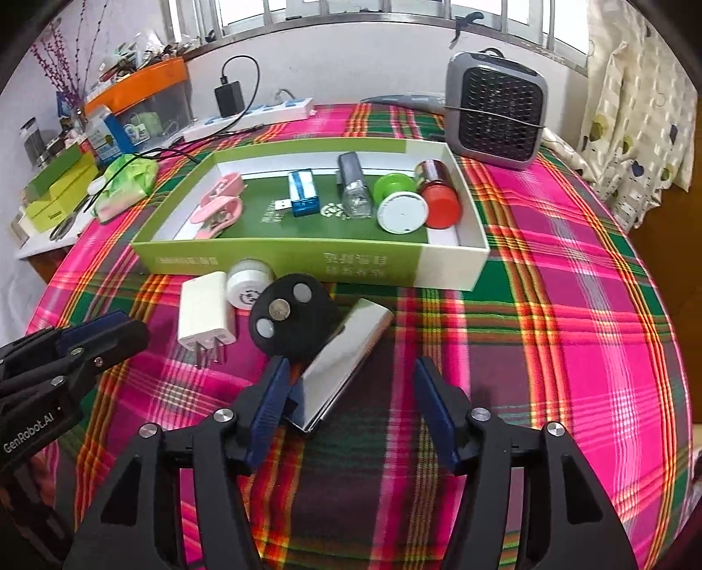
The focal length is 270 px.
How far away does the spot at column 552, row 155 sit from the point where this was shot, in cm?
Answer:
30.8 centimetres
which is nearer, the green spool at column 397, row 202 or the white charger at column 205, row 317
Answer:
the white charger
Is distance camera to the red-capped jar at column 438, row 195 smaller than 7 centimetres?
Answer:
nope
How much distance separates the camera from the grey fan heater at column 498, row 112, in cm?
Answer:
20.0 centimetres
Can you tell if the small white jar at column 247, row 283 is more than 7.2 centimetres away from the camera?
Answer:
yep
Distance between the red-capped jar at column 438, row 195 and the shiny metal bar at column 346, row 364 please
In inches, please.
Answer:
4.8 inches
